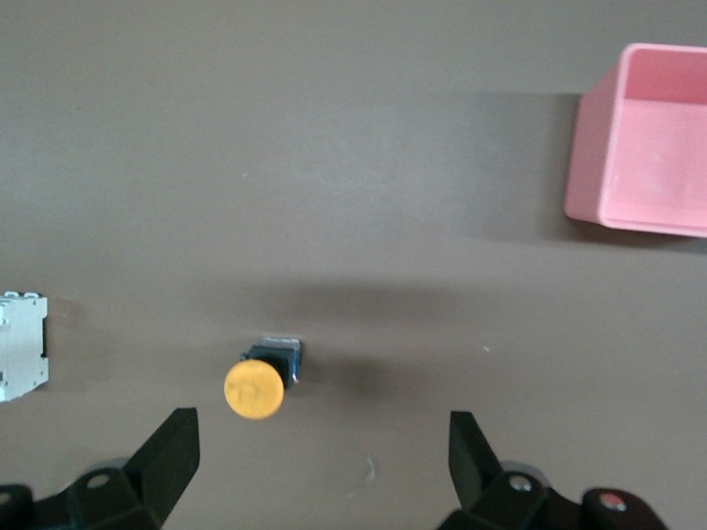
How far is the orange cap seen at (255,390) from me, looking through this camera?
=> Depth: 27 centimetres.
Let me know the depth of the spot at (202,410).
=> I'd estimate 36 centimetres.
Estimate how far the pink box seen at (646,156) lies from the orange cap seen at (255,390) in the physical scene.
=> Roughly 33 centimetres in a straight line.
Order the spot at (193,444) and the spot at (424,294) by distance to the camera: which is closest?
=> Looks like the spot at (193,444).
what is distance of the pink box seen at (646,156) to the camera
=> Maybe 32 centimetres.
